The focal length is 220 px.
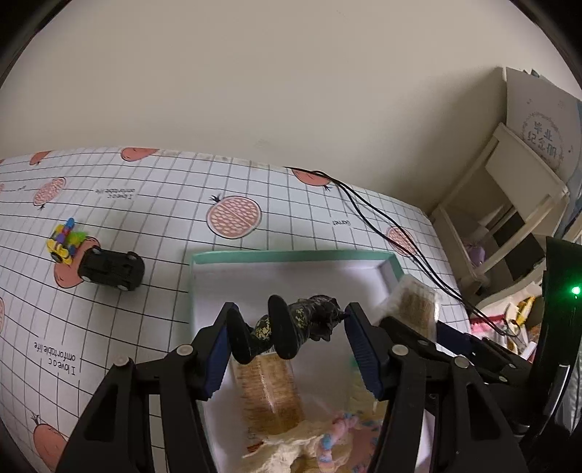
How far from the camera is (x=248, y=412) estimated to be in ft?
0.42

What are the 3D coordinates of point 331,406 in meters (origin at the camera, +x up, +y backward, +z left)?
(-0.136, -0.160, -0.036)

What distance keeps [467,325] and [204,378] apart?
0.39m

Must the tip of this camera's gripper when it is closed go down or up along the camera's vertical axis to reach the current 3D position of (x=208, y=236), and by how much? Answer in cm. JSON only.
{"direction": "up", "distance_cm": 5.0}

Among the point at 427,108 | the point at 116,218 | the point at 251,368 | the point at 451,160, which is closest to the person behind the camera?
the point at 251,368

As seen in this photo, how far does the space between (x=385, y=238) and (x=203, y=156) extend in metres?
0.30

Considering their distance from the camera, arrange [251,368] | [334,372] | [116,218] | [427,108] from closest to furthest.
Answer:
[251,368] → [334,372] → [116,218] → [427,108]

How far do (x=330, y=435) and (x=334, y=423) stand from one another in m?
0.01

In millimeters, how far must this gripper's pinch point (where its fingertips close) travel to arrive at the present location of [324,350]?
88

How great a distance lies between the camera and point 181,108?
265 millimetres

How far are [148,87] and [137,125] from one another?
0.223 ft

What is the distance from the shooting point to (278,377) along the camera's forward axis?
0.14 m

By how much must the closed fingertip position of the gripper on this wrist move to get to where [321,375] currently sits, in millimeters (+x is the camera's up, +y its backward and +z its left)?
(-75, -45, -28)

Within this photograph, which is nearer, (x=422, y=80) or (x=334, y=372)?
(x=334, y=372)

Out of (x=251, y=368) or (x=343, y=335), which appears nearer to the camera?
(x=251, y=368)

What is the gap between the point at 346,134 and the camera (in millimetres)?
337

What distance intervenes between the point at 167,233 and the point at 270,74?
0.26m

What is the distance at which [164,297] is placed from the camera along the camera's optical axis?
176 millimetres

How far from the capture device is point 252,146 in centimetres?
33.1

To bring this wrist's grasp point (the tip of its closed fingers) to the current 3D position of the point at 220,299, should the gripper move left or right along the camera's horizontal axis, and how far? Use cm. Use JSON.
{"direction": "left", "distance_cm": 6.1}

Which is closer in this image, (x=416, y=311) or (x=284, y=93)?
(x=416, y=311)

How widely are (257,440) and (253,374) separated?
0.06 metres

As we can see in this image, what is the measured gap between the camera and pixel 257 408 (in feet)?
0.42

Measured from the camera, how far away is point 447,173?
39.3cm

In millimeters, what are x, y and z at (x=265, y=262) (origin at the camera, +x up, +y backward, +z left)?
(-11, -211, 23)

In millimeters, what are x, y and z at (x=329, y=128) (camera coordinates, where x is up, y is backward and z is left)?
(203, -327, -66)

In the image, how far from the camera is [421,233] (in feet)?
1.18
